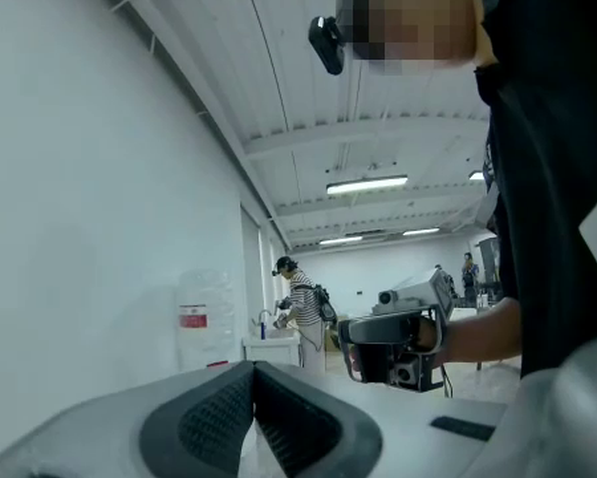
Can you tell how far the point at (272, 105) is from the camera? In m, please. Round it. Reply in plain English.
The range from the camera to the point at (272, 105) is 1.8 m.

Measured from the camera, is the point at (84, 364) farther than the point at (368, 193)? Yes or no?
no

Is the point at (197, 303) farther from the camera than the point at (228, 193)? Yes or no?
no

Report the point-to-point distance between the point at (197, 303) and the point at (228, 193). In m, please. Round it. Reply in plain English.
Measured point to point, the point at (197, 303) and the point at (228, 193) are 1.5 m apart.

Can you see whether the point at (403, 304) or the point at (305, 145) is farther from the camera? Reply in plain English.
Between the point at (403, 304) and the point at (305, 145), the one lying at greater depth is the point at (305, 145).

